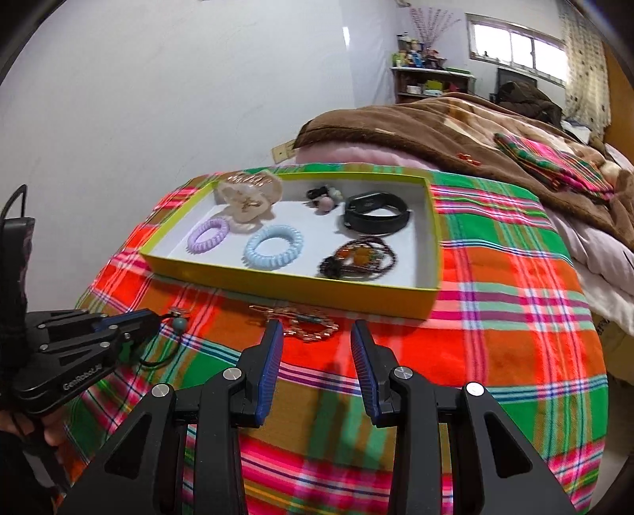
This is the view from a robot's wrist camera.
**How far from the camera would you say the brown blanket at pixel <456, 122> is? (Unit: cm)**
51.4

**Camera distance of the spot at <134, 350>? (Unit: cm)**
16.1

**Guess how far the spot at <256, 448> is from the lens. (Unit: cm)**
10.5

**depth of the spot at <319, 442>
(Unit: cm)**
10.7

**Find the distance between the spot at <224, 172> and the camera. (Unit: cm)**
40.8

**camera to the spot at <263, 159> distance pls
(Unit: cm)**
110.2

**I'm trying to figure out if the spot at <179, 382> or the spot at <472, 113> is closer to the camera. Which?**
spot at <179, 382>

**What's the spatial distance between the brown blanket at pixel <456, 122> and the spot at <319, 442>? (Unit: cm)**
75.6

